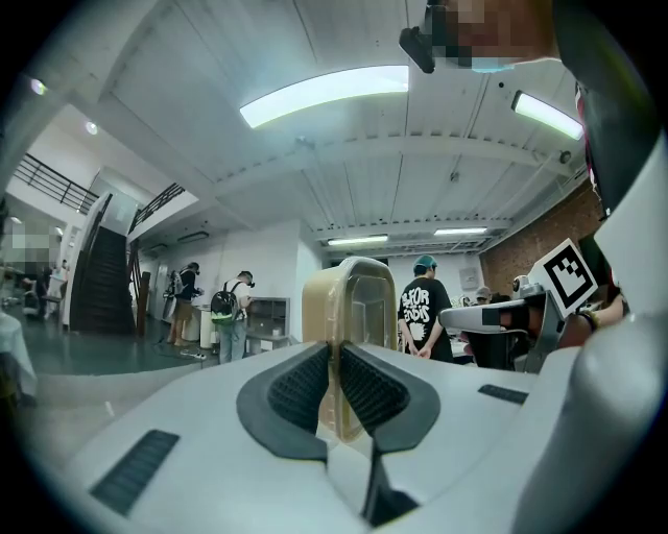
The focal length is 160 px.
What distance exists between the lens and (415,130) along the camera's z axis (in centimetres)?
139.5

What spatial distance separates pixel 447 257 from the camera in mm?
4828

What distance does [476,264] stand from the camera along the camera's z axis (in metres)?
4.516

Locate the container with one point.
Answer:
(359, 304)

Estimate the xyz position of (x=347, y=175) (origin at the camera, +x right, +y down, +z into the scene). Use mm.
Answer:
(224, -1359, 2199)

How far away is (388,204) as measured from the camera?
2.903 m

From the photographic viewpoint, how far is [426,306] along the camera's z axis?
1139 mm

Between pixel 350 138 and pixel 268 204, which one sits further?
pixel 268 204

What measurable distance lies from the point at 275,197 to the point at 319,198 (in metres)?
0.807

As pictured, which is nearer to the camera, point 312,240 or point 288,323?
point 288,323

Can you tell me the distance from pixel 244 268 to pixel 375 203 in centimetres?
298.0

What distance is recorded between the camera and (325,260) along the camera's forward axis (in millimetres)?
4903

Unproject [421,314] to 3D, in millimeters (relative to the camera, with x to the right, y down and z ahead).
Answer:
(720, 397, 1157)

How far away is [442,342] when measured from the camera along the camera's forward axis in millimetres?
1038

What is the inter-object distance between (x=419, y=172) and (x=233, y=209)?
10.753 feet

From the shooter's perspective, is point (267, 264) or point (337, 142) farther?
point (267, 264)

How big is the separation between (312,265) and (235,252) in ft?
6.029

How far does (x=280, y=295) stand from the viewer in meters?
2.789
